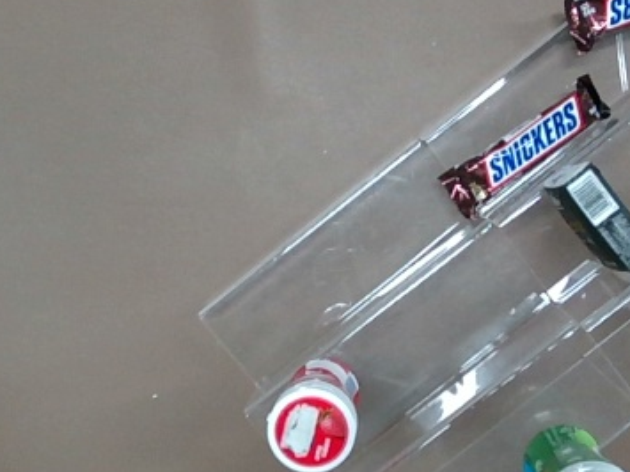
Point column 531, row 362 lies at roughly 47.9 cm from the camera.
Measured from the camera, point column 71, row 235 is 61.4 cm away.
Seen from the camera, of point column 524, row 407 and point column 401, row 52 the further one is point column 401, row 52.
